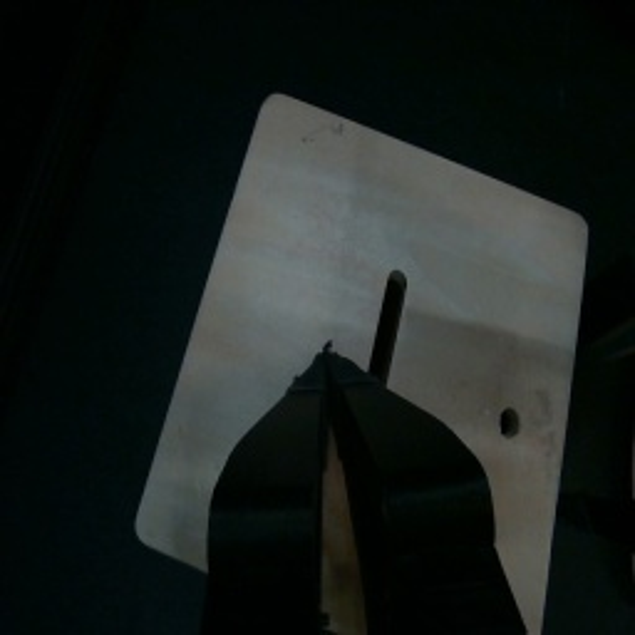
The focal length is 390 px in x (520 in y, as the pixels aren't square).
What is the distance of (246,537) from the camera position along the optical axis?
0.229 ft

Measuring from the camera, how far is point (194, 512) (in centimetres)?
14.4

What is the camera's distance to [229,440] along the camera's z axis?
0.148 metres

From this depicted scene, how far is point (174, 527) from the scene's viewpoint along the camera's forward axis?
143 millimetres

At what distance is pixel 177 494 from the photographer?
0.144 metres
